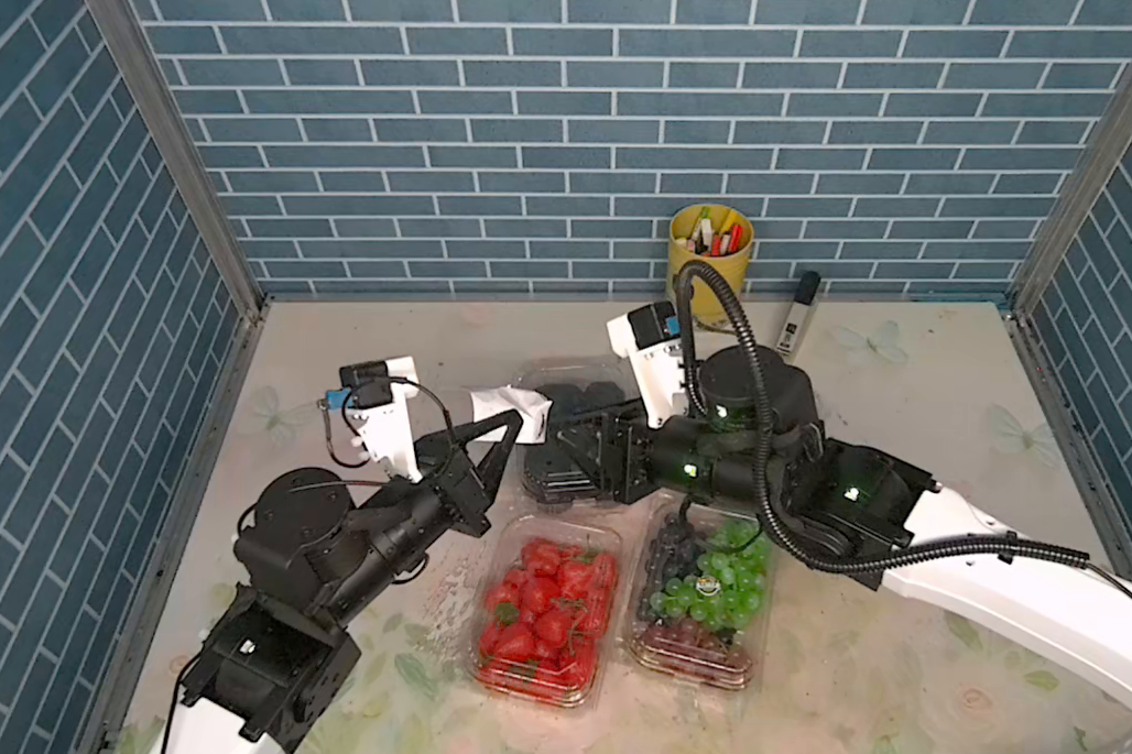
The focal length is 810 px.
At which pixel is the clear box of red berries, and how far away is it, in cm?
(551, 591), 87.1 cm
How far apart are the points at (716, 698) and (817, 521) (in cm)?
42.2
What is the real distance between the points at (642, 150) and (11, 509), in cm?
80.2
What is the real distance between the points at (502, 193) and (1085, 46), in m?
0.750
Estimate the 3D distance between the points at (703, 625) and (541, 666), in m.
0.175
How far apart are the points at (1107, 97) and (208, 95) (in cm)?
112.3
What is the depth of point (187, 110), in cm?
102.9
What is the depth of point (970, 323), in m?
1.235
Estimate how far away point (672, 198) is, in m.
1.136
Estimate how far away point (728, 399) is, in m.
0.517
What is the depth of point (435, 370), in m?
1.150
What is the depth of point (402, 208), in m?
1.143
